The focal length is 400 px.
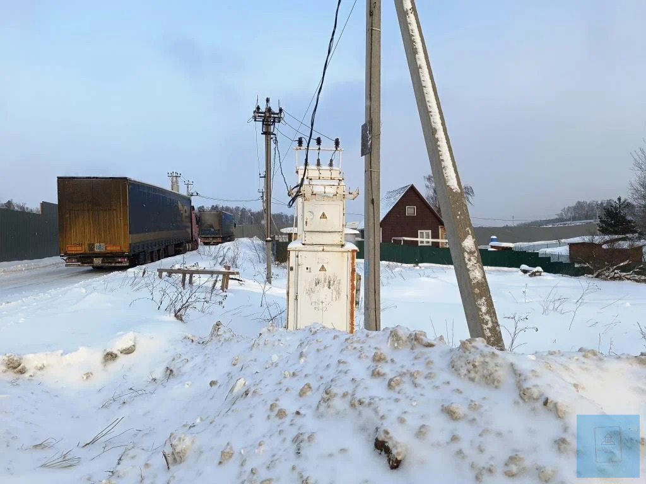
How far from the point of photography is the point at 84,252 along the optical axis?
14.6 metres

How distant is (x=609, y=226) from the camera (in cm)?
3478

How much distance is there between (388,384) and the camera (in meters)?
2.39

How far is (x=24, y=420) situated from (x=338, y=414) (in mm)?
3124

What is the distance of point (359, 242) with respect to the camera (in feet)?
106

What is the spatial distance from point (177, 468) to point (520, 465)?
1.90 m

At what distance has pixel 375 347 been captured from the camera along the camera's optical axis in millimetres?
2996

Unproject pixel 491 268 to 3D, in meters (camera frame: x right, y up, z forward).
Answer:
(10.79, -1.71, 25.69)

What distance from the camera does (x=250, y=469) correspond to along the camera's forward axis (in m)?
2.11

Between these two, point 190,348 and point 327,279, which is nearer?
point 190,348

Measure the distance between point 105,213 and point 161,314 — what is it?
9.11 m

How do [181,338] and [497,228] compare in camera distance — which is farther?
[497,228]

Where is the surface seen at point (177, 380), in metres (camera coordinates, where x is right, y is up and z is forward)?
(-1.63, -1.56, 4.51)

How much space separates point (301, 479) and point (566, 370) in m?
1.54

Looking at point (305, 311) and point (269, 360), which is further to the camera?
point (305, 311)

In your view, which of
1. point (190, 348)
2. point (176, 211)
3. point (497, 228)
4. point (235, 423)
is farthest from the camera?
point (497, 228)

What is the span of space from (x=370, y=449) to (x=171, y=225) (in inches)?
848

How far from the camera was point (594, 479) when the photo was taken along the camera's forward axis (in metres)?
1.51

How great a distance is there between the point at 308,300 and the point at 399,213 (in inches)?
1132

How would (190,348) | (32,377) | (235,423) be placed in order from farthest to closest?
(190,348), (32,377), (235,423)

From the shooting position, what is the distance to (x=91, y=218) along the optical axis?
1449 centimetres

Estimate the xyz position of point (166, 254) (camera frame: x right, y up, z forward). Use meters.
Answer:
(-8.78, -0.69, 22.59)

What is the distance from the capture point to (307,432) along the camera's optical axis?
2199mm
